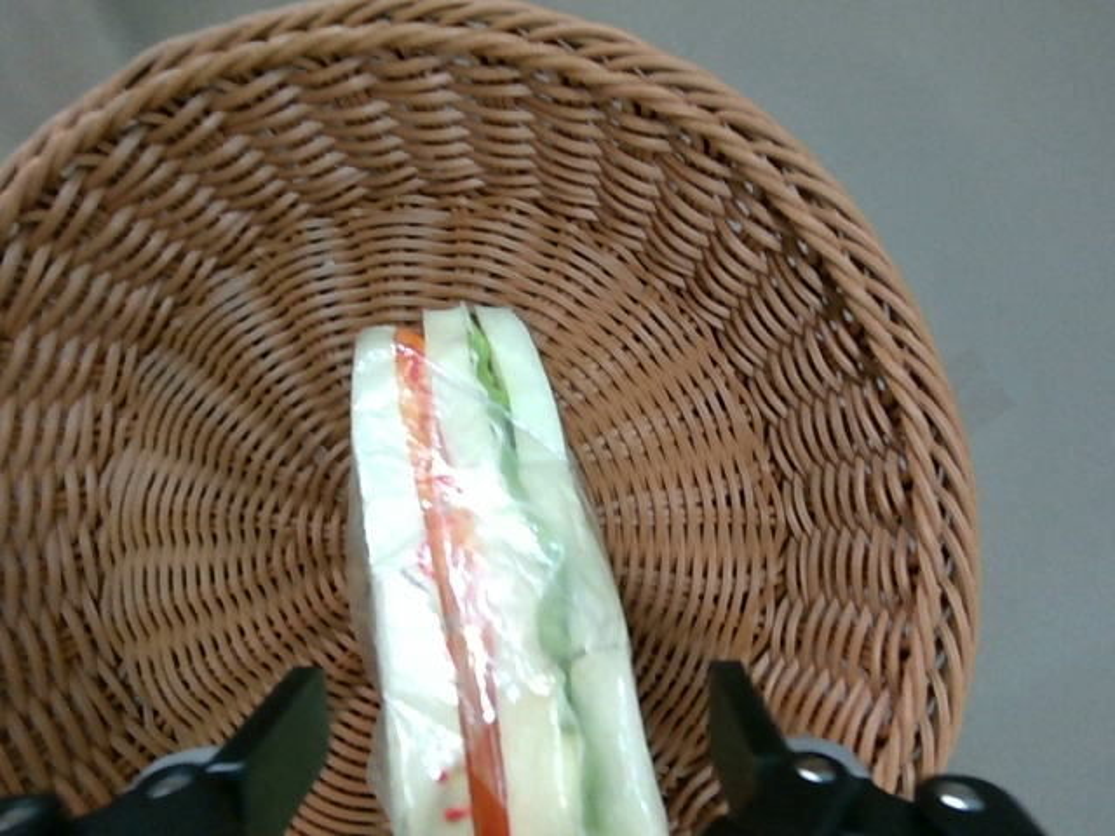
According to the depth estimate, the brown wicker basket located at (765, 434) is 22 cm from the camera.
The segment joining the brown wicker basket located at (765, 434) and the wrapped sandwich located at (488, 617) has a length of 13 cm.
